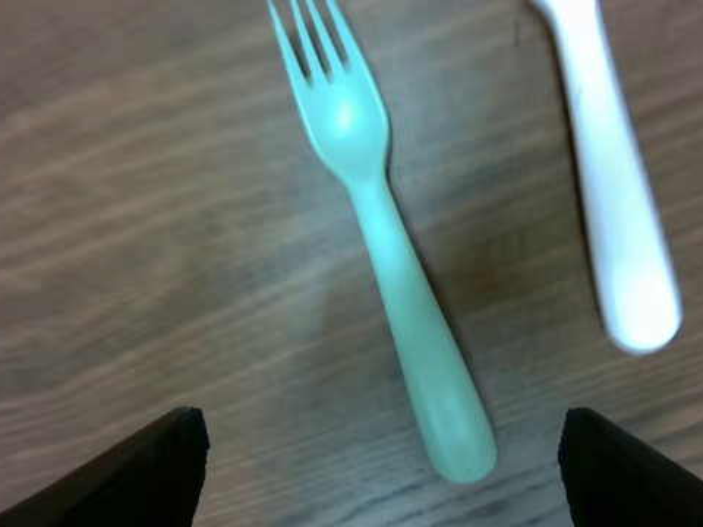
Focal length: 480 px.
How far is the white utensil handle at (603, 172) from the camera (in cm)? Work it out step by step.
Physical size ≈ 1.9 cm
Endpoints: (578, 179), (642, 163)
Apparent size = √((642 − 578)² + (179 − 163)²) = 66 px
Distance = focal length × physical size / apparent size = 480 × 1.9 / 66 = 13.8 cm
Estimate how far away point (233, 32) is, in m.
0.15
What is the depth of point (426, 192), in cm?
15.1
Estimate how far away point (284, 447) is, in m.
0.17
